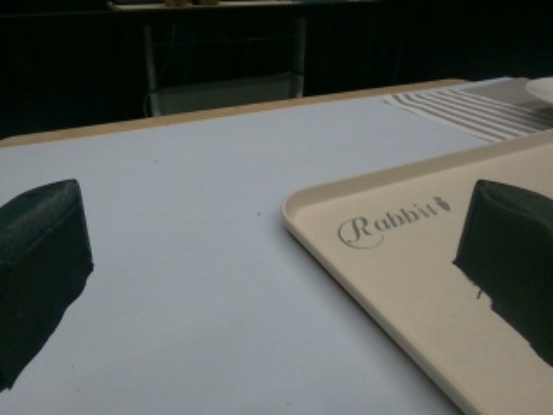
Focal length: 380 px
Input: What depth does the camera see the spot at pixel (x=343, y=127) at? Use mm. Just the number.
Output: 454
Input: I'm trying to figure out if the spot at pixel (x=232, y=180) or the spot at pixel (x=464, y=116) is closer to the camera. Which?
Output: spot at pixel (x=232, y=180)
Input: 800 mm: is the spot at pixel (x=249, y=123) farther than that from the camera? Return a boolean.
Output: false
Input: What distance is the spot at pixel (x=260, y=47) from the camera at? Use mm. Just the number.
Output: 1591
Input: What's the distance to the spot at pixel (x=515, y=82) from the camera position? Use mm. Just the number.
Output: 655
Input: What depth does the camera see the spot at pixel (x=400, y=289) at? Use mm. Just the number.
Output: 215
